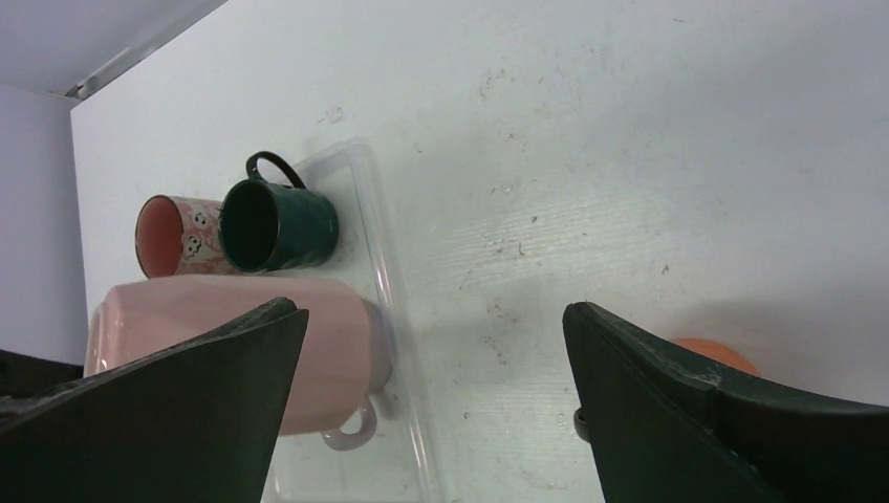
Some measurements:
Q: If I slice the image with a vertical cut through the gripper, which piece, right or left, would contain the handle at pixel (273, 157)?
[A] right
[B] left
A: [B] left
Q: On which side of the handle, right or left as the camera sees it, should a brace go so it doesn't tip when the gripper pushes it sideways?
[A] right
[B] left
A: [B] left
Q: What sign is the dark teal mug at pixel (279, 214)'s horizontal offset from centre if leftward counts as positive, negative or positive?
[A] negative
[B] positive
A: [B] positive
